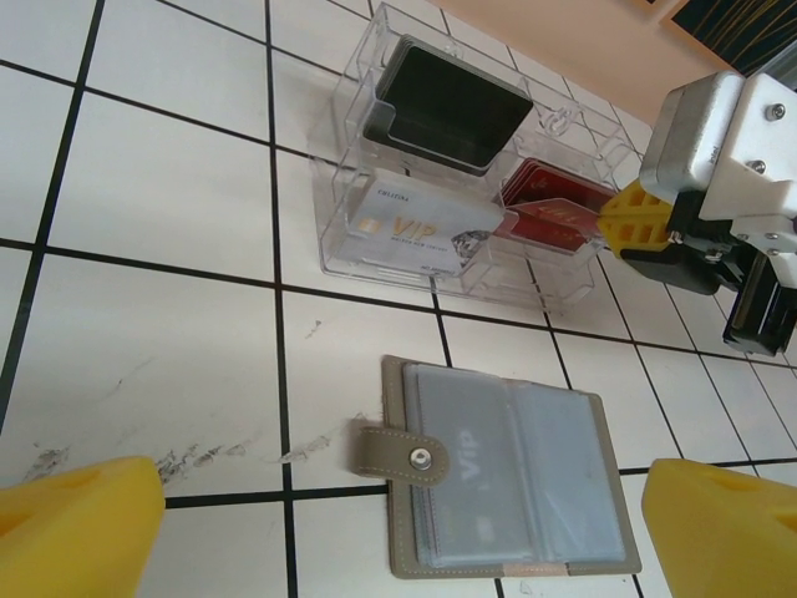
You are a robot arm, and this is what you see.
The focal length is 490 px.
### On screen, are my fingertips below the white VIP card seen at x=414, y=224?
yes

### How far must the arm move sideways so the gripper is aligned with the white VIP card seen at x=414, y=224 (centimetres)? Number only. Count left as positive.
-0.7

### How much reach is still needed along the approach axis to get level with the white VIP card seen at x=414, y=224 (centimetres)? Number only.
17.0

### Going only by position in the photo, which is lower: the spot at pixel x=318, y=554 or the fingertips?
the spot at pixel x=318, y=554

